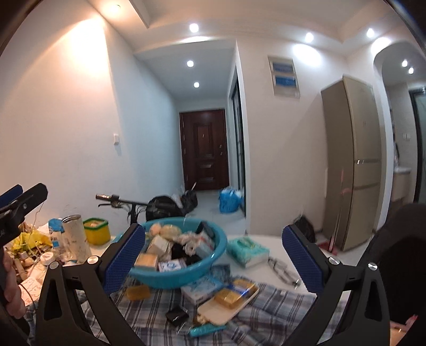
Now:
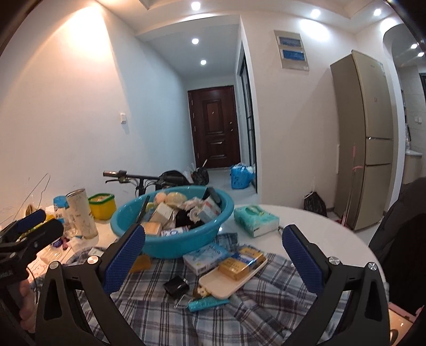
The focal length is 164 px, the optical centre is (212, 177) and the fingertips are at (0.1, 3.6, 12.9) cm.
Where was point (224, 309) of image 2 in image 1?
[222, 333]
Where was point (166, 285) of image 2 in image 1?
[167, 314]
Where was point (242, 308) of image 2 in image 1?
[239, 332]
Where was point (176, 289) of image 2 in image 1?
[177, 318]
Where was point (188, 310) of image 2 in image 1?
[190, 335]
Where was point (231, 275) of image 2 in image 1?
[226, 304]
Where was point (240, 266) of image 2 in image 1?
[234, 297]
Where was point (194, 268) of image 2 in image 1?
[192, 298]
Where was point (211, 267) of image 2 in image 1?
[207, 297]
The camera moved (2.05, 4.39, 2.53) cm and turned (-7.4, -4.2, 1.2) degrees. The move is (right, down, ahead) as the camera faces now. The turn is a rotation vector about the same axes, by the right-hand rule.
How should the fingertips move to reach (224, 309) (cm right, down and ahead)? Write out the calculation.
Same point in image 1: (222, 333)
Lens distortion: too large to triangulate
Depth ≈ 20.9 cm
Right of the camera ≈ 2.0 cm
Down from the camera ≈ 22.1 cm
Offset = (right, down, depth) − fingertips = (2.0, 22.1, 20.9) − (0.1, 3.6, 12.9) = (1.9, 18.5, 8.0) cm
Would closing now pinch that exact spot? no
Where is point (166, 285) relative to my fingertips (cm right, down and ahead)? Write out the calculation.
Same point in image 1: (167, 314)
Lens distortion: too large to triangulate
Depth ≈ 24.7 cm
Right of the camera ≈ -8.5 cm
Down from the camera ≈ 20.1 cm
Offset = (right, down, depth) − fingertips = (-8.5, 20.1, 24.7) − (0.1, 3.6, 12.9) = (-8.6, 16.5, 11.8) cm
Would closing now pinch that exact spot? no
